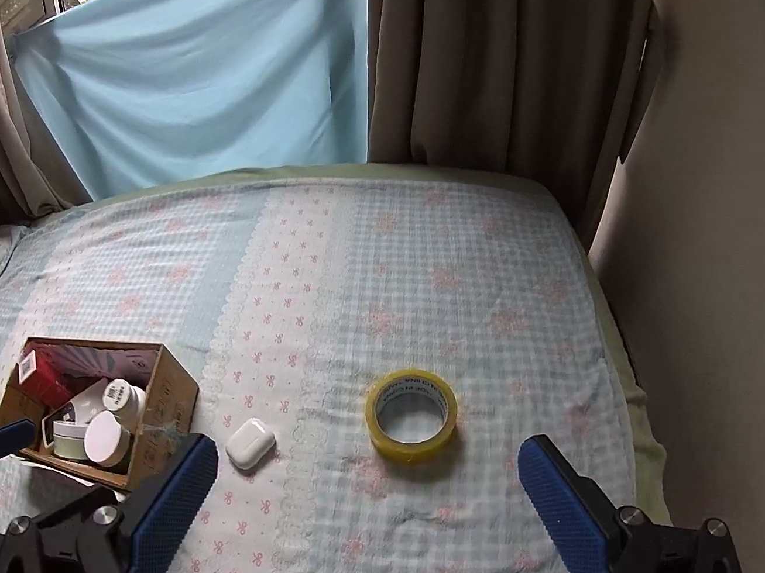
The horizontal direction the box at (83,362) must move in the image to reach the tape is right.
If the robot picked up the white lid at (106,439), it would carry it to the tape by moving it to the right in the frame.
